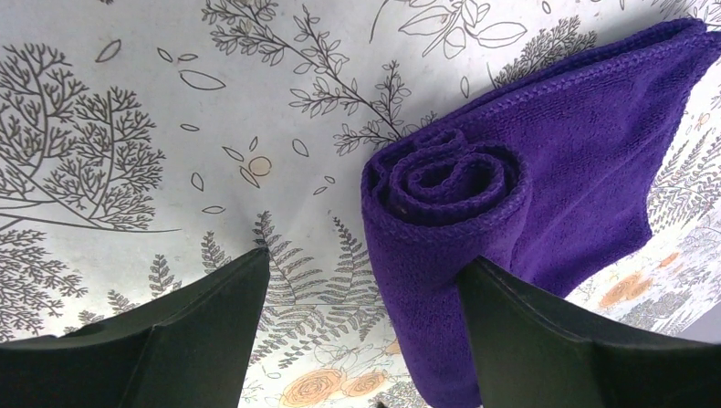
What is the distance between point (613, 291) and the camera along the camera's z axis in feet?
1.134

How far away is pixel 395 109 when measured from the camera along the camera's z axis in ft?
0.438

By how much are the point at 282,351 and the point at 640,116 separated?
0.197 meters

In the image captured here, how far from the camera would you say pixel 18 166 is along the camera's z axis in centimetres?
9.9

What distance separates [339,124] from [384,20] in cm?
3.4

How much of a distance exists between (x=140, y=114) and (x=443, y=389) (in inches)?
6.86

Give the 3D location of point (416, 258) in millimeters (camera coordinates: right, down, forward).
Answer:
(18, 18, 125)

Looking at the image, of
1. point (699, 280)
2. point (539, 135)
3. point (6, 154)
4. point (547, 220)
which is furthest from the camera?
point (699, 280)

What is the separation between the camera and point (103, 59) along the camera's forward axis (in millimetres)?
93

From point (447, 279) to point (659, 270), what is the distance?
339mm

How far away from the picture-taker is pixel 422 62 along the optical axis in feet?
0.414

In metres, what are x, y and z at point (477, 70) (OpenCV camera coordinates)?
(0.041, -0.047, 0.137)

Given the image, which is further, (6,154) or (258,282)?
(258,282)

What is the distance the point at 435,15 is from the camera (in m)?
0.118

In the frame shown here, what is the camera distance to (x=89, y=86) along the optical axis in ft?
0.311

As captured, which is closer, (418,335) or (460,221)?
(460,221)

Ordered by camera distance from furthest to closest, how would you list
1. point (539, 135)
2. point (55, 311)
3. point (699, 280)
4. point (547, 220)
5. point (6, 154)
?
point (699, 280), point (547, 220), point (539, 135), point (55, 311), point (6, 154)

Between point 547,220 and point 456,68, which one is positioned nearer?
point 456,68

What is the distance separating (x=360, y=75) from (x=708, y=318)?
761 mm

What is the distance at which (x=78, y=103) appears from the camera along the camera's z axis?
9.6cm

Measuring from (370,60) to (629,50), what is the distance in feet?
0.348

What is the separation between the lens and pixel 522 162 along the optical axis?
12.8 centimetres

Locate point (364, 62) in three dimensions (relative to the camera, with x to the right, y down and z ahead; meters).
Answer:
(0.001, -0.043, 0.119)
